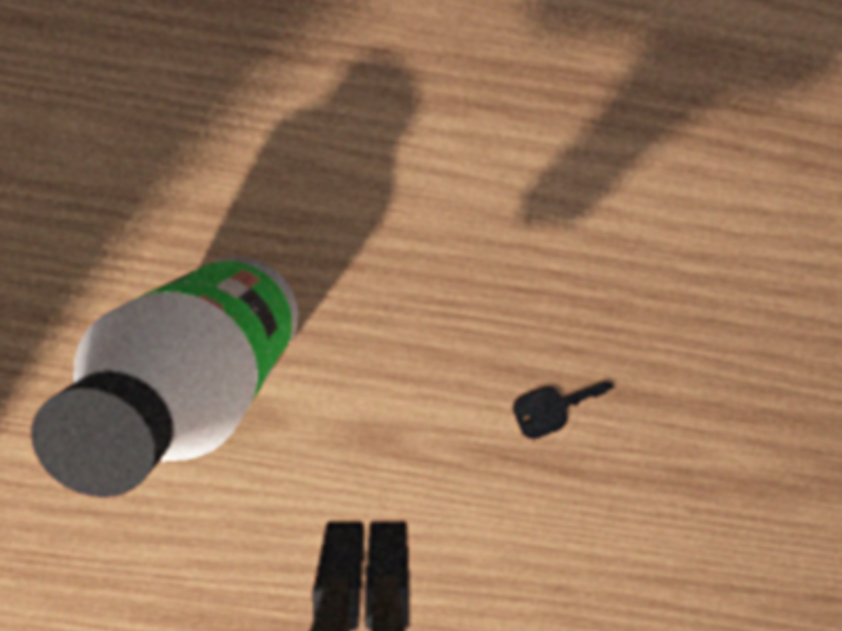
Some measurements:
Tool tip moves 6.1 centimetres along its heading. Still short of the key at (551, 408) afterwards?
yes

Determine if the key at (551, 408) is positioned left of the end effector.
no

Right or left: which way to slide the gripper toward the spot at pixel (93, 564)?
left

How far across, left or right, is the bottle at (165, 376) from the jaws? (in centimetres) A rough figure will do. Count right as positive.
-5

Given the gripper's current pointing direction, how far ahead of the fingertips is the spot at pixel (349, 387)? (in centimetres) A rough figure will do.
13

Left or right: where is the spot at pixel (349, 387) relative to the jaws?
left

